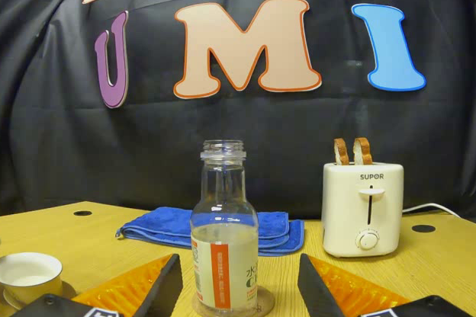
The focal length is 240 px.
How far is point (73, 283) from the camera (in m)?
0.225
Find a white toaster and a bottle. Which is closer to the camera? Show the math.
White toaster: at (362, 187), depth ≈ 32.0 cm
Bottle: at (223, 213), depth ≈ 19.4 cm
Compare the depths: 19.4 < 32.0
Closer: bottle
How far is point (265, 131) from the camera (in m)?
0.575
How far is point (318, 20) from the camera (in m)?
0.530
